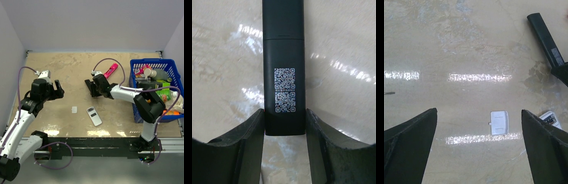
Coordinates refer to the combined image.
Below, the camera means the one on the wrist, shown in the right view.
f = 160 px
Is the long black remote control @ (545,38) on the gripper's right or left side? -> right
The gripper tips — how far from the loose white cover @ (499,122)? -> about 19.2 cm
Is the separation between the small white remote @ (549,119) and the tool tip below 20 cm? -> nope
The long black remote control @ (545,38): still ahead of the fingertips after they advance 30 cm in the direction they face? -> nope
